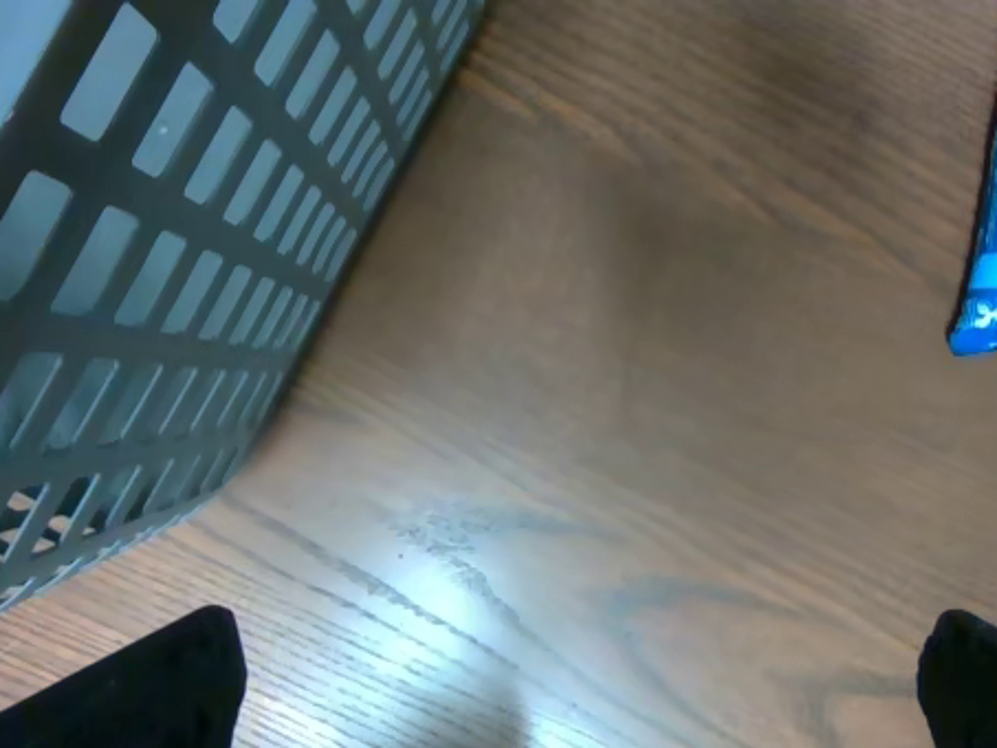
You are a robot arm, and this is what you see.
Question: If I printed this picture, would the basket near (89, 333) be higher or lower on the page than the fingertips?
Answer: higher

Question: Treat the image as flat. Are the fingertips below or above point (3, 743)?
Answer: above

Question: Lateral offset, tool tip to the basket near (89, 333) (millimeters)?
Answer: 115 left

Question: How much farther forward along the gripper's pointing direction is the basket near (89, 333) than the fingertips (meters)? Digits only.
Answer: 0.086

